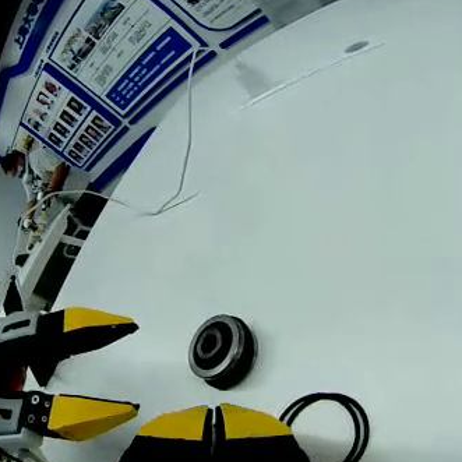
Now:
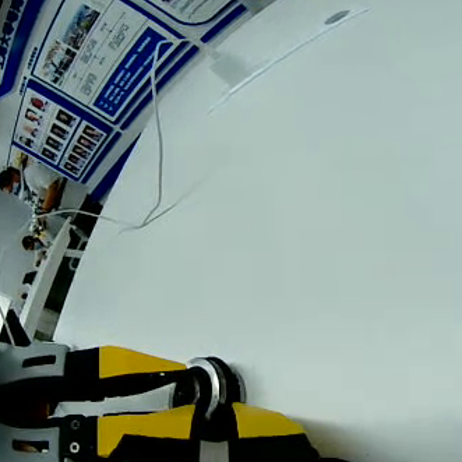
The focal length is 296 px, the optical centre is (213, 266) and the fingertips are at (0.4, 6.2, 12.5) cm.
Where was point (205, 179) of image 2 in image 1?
[227, 174]
